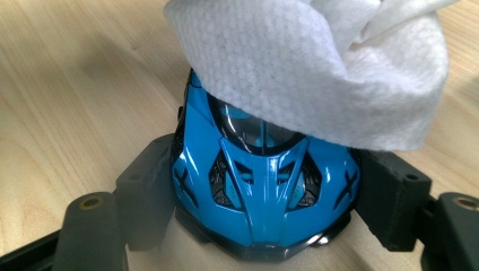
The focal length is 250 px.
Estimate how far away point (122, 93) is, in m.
0.132
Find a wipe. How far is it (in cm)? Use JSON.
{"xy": [330, 66], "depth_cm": 7.0}
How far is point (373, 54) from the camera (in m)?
0.091
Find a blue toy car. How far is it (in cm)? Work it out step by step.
Location: (267, 181)
Edges: (173, 143), (342, 227)
Apparent size = sqrt((342 - 173)^2 + (227 - 143)^2) = 189 px
Real size ≈ 6.0 cm
Distance from the camera = focal length * real size / apparent size = 250 * 6.0 / 189 = 7.9 cm
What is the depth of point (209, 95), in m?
0.083
